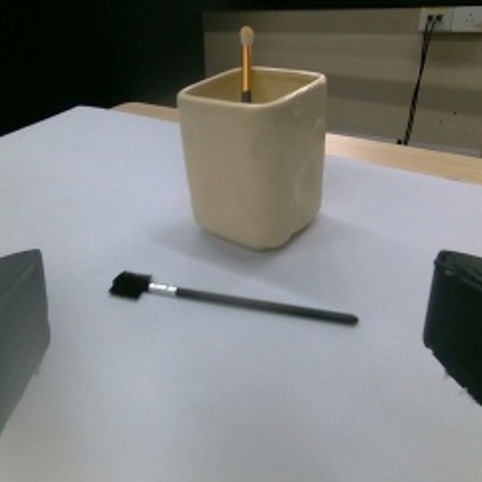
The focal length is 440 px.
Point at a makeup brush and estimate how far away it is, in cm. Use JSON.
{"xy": [248, 35], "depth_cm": 32.2}
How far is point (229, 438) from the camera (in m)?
0.203
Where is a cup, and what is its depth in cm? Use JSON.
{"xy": [254, 145], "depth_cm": 26.6}
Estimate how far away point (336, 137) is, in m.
0.535
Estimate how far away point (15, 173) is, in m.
0.495
